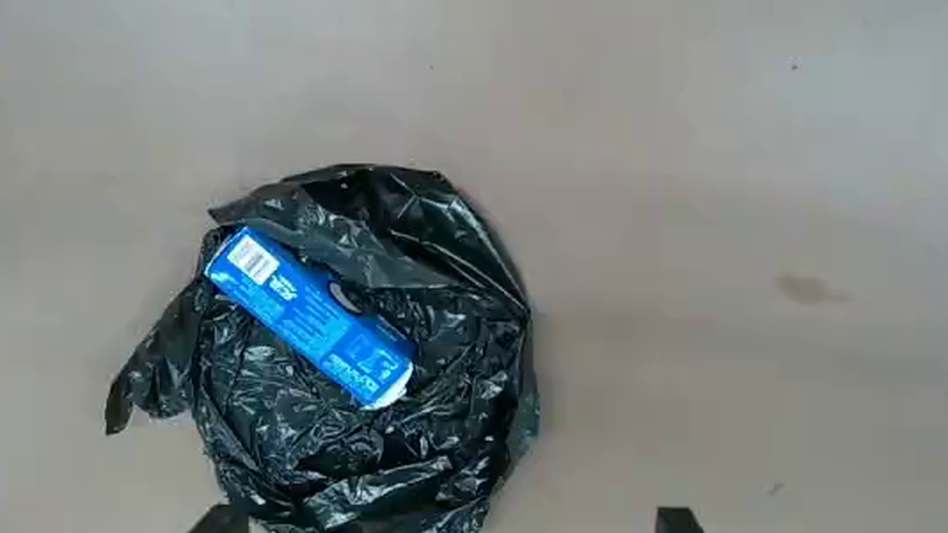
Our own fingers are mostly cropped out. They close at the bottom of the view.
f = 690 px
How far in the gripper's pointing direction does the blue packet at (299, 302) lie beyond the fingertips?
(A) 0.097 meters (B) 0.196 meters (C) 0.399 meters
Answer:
(C)
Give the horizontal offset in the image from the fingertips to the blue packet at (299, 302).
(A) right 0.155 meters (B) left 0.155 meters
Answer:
(B)
